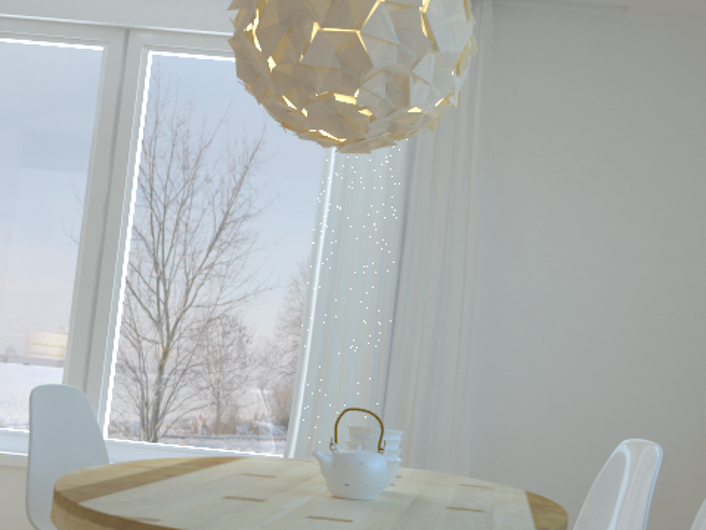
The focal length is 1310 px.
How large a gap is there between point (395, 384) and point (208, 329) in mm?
885

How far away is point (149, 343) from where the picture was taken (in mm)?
5833

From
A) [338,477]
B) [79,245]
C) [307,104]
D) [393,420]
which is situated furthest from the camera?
[79,245]

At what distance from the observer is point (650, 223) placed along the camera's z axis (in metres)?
5.55

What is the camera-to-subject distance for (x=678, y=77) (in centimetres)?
559

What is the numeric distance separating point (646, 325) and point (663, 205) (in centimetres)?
52

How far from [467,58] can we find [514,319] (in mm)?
2448

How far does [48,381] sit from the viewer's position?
5.87 metres

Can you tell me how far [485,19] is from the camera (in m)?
5.64

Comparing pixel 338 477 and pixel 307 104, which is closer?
pixel 338 477

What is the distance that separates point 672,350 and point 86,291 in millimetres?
2566

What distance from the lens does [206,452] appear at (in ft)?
18.8

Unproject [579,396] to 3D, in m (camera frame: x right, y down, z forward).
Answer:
(0.97, 0.56, 5.51)

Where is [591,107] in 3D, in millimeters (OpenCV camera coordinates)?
(1038, -688, 5626)

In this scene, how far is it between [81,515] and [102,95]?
3.73 m

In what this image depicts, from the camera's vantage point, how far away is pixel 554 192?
221 inches

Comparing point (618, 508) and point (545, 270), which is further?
point (545, 270)

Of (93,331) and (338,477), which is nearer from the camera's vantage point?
(338,477)

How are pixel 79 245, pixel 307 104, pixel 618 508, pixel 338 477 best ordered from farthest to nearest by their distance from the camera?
pixel 79 245, pixel 618 508, pixel 307 104, pixel 338 477

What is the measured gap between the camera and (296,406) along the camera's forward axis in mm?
5596

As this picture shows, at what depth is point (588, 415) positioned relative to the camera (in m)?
5.50

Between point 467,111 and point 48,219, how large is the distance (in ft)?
6.33

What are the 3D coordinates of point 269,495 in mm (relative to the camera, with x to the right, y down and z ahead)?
(-186, 520, 2976)
